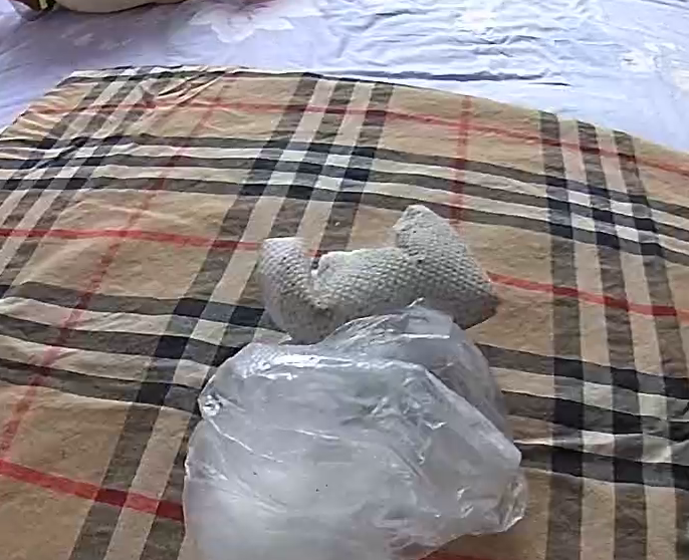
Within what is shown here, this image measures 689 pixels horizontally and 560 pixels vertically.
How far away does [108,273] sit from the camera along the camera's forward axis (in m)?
0.181

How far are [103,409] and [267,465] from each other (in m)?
0.069

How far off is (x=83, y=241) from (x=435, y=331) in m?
0.128

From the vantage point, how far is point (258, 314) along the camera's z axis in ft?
0.545

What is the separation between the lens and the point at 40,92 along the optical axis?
28.55 inches

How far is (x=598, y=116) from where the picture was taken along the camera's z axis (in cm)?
67.8

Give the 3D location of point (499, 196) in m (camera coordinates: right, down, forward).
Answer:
(0.052, -0.030, 0.206)

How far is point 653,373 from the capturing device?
0.153 meters

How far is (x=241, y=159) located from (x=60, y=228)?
69mm

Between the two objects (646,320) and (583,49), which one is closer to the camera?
(646,320)

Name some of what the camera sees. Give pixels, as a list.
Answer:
- crumpled clear plastic bag (349, 488)

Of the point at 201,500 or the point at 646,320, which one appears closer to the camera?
the point at 201,500

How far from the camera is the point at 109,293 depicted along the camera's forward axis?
6.89 inches

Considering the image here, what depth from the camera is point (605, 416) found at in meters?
0.144

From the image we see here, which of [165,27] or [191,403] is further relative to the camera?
[165,27]

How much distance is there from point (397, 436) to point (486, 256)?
0.316 ft

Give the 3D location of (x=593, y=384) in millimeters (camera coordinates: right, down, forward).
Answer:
(65, 25, 150)

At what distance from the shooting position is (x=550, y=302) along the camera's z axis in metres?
0.171
